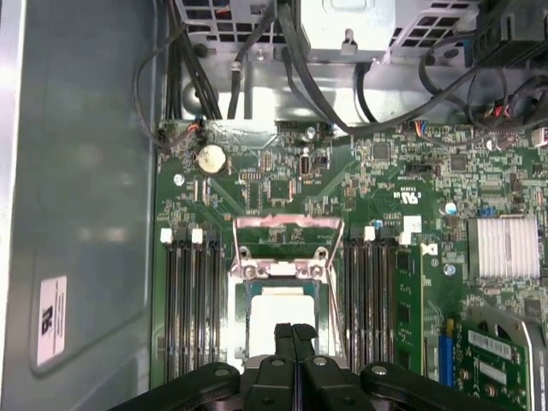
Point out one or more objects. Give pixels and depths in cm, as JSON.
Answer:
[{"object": "finned heatsink", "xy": [504, 249], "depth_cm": 23.7}, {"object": "cpu cover", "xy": [289, 220], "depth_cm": 24.2}, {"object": "case wall", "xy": [81, 214], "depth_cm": 14.8}]

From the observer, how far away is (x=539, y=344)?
172mm

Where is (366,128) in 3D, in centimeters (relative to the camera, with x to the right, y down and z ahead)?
(6.7, -5.7, 24.0)

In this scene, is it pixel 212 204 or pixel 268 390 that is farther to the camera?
pixel 212 204

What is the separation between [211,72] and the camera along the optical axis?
0.27 metres

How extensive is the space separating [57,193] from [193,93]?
0.516 ft

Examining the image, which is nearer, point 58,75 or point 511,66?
point 58,75

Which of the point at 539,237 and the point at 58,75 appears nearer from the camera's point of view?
the point at 58,75

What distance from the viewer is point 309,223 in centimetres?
24.2

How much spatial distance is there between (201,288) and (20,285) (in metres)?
0.13

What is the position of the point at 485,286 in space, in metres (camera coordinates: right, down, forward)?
(0.154, 0.056, 0.243)

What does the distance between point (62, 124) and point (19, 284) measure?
0.06 meters

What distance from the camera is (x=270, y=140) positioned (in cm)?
24.7

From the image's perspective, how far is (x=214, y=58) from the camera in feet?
0.88

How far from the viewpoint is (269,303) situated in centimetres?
23.0

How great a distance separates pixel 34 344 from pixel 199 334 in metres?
0.13

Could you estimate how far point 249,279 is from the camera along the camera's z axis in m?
0.23

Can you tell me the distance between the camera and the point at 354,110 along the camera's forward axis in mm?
264
